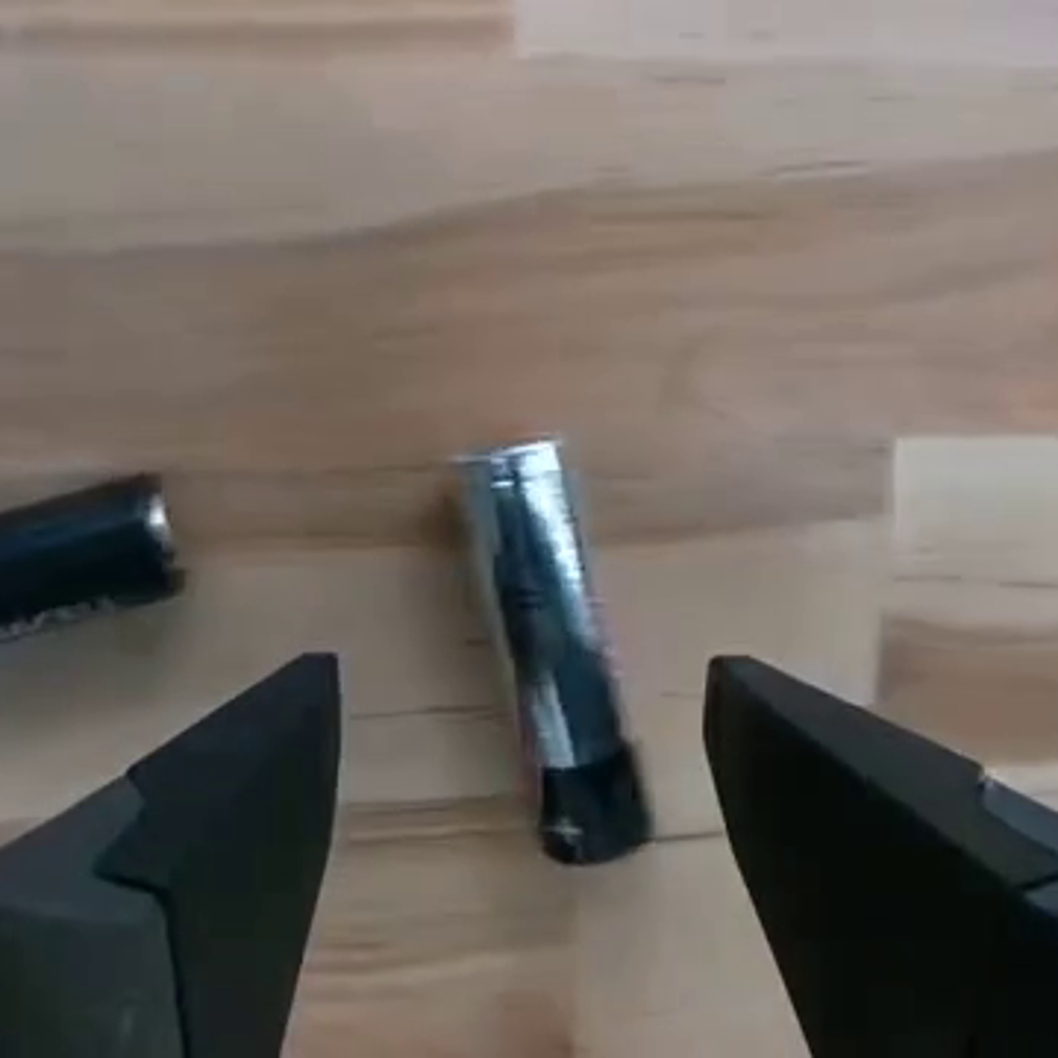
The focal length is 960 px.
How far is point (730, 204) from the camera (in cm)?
11.2
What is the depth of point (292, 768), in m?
0.082
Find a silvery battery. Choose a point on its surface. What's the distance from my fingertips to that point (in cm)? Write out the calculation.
Where the fingertips would meet: pixel (538, 703), depth ≈ 11.0 cm
Silvery battery: pixel (553, 639), depth ≈ 10.7 cm
Forward = object depth − fingertip depth = 10.7 − 11.0 = -0.3 cm
Right of the fingertips ≈ 0.2 cm
Down from the fingertips ≈ -0.8 cm
Straight-line distance = √(forward² + right² + down²) = √((-0.3)² + 0.2² + (-0.8)²) = 0.9 cm
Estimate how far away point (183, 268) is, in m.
0.106
